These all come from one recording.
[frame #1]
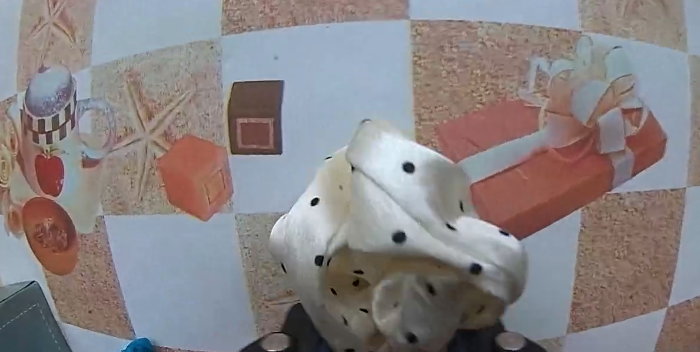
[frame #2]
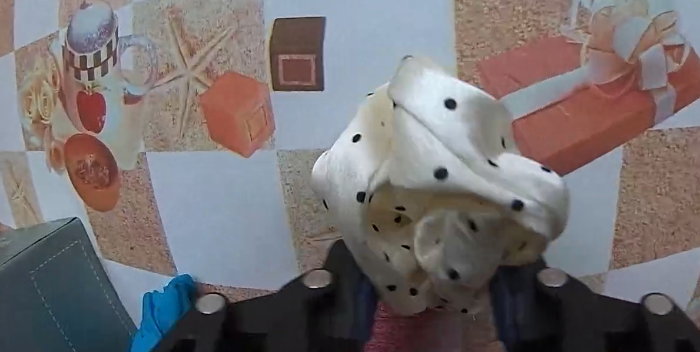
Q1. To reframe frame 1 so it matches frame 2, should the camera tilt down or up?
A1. down

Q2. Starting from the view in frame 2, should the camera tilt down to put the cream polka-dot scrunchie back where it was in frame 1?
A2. no

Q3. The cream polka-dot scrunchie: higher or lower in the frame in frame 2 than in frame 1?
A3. higher

